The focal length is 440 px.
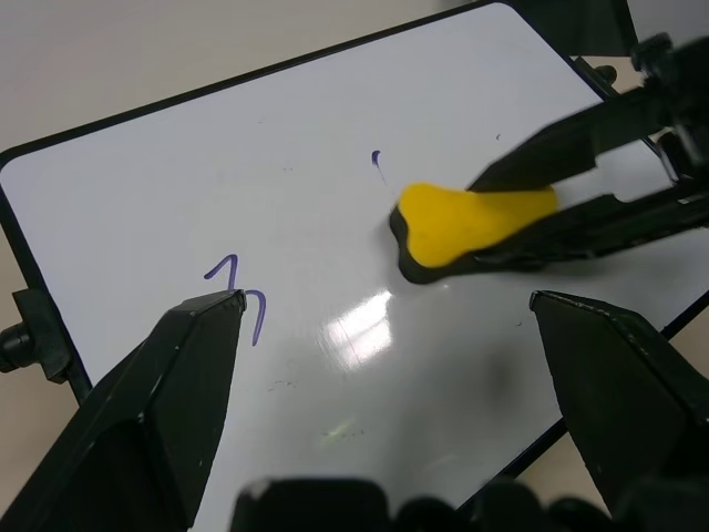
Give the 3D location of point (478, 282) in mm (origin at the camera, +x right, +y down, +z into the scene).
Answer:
(49, 6, 175)

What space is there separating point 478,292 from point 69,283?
0.478ft

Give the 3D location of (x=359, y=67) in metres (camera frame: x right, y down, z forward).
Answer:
(0.002, -0.099, 0.214)

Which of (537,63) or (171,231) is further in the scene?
(537,63)

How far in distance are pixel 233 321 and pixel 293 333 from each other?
0.185 feet

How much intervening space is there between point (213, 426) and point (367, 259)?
0.327 feet

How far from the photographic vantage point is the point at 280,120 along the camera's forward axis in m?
0.19

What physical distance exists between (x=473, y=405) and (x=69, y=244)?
14.9 centimetres

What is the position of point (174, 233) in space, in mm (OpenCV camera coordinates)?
(-65, -13, 158)

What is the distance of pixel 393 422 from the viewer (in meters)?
0.14

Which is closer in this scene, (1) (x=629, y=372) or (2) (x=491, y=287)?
(1) (x=629, y=372)

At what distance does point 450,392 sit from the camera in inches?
5.96

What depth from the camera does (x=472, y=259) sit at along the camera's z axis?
0.554 ft

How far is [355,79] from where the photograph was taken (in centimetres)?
21.0

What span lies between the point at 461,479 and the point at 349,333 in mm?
60

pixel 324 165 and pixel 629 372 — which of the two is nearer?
pixel 629 372

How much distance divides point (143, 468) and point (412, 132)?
0.18 metres

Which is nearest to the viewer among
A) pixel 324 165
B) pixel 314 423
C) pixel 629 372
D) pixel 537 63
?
pixel 629 372

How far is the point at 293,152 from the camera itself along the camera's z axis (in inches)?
7.25

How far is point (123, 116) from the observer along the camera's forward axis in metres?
0.17

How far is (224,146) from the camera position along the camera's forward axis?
0.18 m

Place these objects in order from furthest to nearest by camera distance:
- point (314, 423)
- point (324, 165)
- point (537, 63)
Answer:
1. point (537, 63)
2. point (324, 165)
3. point (314, 423)

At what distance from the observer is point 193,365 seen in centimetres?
7.2
